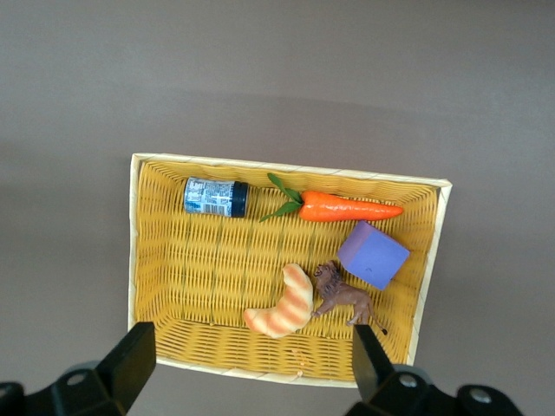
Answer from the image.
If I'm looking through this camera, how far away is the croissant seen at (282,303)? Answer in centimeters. 47.5 cm.
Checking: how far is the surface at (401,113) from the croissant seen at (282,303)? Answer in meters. 0.308 m.
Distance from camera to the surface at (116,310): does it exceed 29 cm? Yes.
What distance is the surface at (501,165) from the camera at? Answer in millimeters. 458 mm.
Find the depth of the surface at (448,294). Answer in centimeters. 48.9 cm.
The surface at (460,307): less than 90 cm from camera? Yes.
